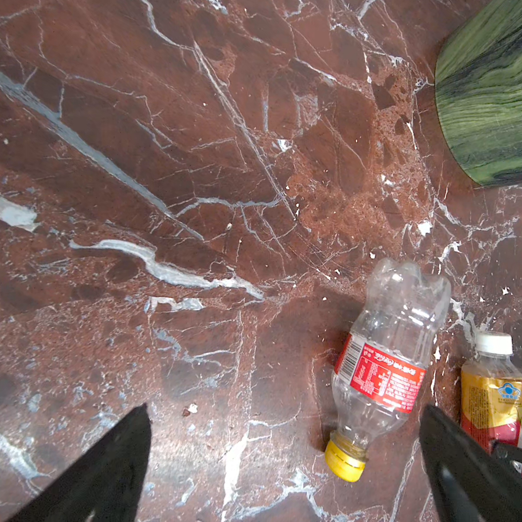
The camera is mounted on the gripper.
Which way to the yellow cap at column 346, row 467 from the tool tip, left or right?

right

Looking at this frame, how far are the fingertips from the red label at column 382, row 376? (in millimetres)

138

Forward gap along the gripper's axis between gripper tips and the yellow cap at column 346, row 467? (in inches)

2.7

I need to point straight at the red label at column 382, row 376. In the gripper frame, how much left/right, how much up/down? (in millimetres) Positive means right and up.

[71, -78]

